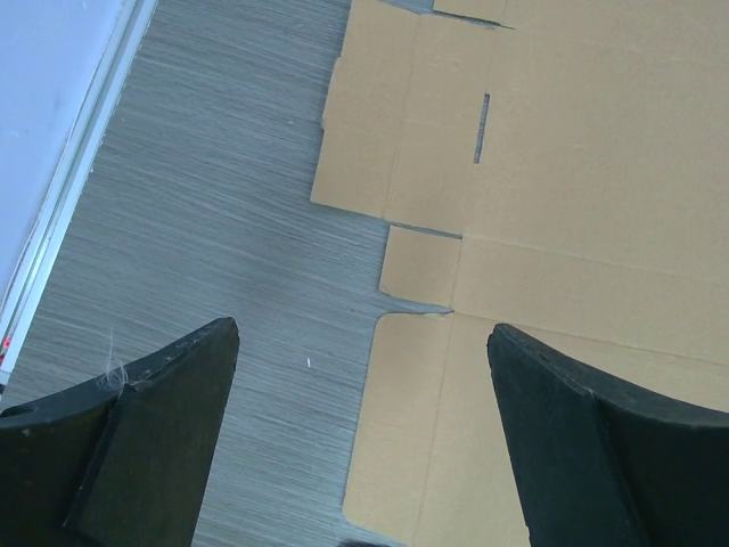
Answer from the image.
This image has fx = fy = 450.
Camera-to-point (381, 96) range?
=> around 36.4 cm
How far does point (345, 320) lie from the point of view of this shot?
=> around 34.6 cm
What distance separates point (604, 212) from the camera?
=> around 35.3 cm
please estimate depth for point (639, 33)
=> around 36.8 cm
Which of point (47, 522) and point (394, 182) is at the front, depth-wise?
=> point (47, 522)
